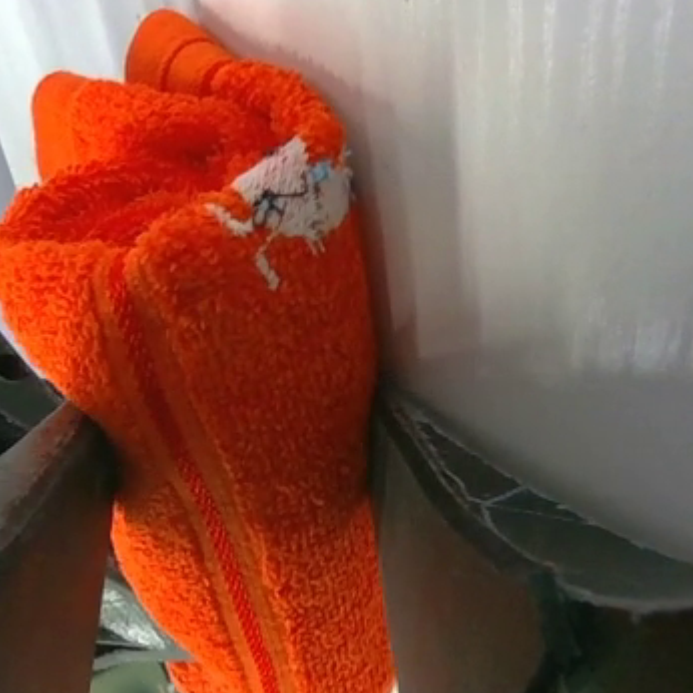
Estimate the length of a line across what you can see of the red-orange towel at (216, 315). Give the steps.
True size ≈ 12.1 cm
Opposite edges: (107, 83), (390, 684)
Size in pixels = √((390 - 107)² + (684 - 83)²) = 664 px
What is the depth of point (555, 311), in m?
0.096
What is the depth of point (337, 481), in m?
0.136
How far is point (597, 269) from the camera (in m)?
0.087
